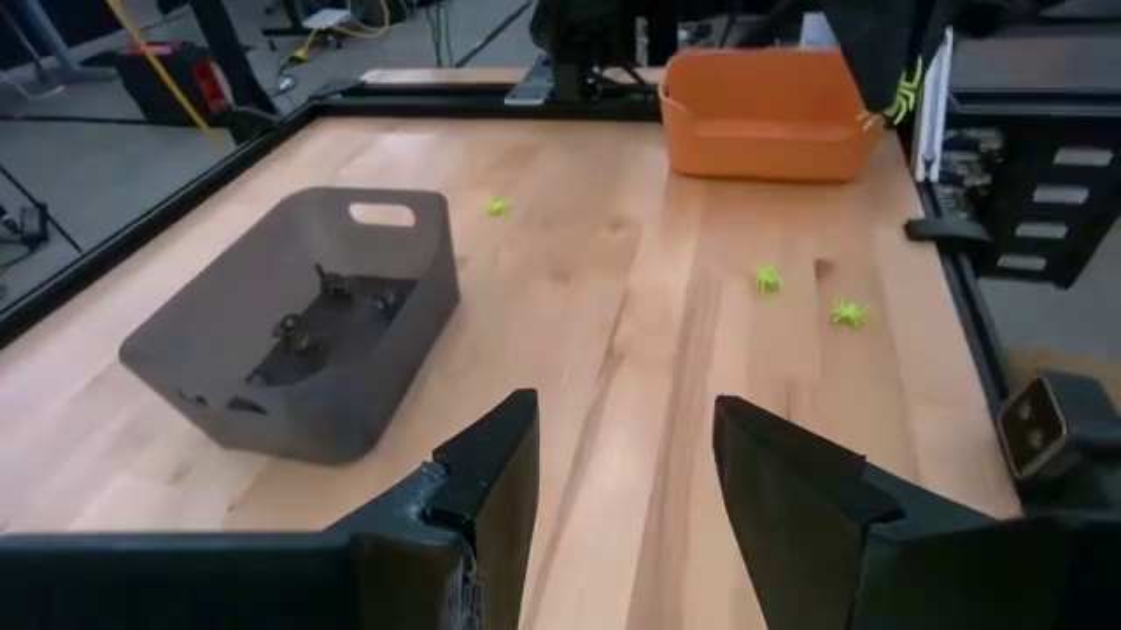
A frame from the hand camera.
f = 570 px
<question>Going by the photo, to move the dark grey tray at (289,391) to where the green spider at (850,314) is, would you go right or left?</question>
<answer>right</answer>
<question>Is the dark grey tray at (289,391) too wide for gripper fingers that max out at 9.5 cm? Return a boolean.</question>
<answer>True</answer>
